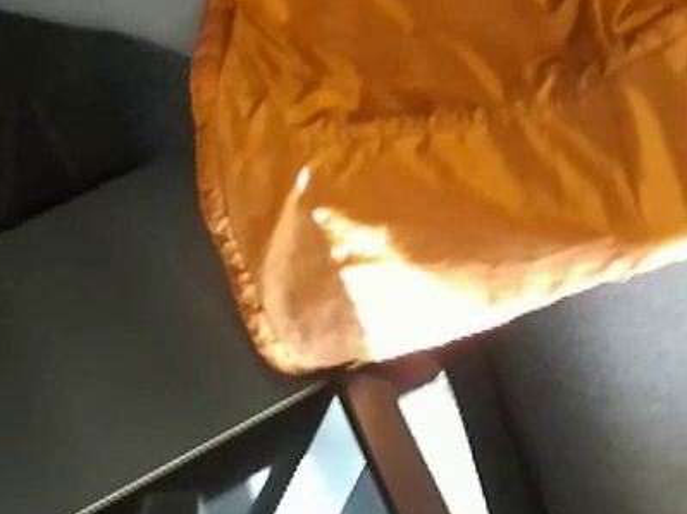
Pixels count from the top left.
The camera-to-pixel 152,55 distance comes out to 1327 mm.
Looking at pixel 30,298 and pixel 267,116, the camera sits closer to pixel 267,116.
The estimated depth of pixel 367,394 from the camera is 828 mm.
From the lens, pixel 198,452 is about 837 mm away.
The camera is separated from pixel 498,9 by 769 mm.
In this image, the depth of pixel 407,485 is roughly 761 mm.
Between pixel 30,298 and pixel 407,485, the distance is 488 mm.
